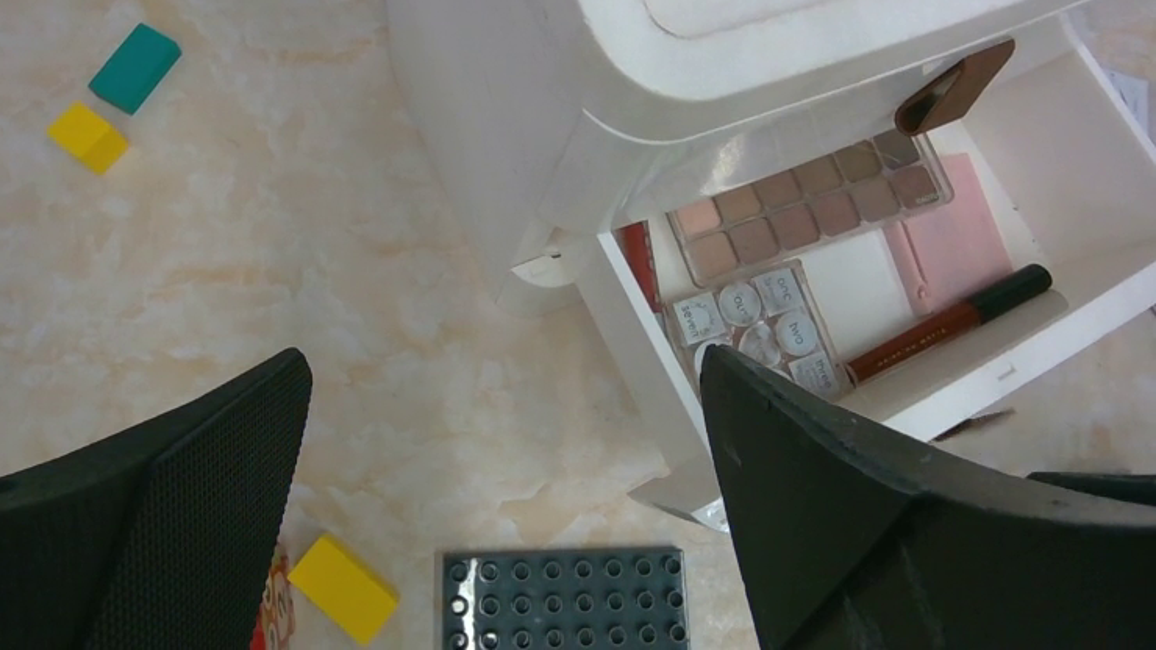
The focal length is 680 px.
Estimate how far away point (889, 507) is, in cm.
7.7
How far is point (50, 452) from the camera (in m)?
0.344
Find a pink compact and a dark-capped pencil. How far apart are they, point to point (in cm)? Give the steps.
Pink compact: at (959, 228), depth ≈ 32.4 cm
Dark-capped pencil: at (949, 319), depth ≈ 30.1 cm
Difference in the image plane ≈ 4.7 cm
Depth difference = 32.4 - 30.1 = 2.3 cm
Total distance = sqrt(difference in the image plane^2 + depth difference^2) = sqrt(4.7^2 + 2.3^2) = 5.2 cm
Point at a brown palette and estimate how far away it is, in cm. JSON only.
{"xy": [808, 197], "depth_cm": 31.6}
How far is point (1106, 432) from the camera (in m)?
0.411
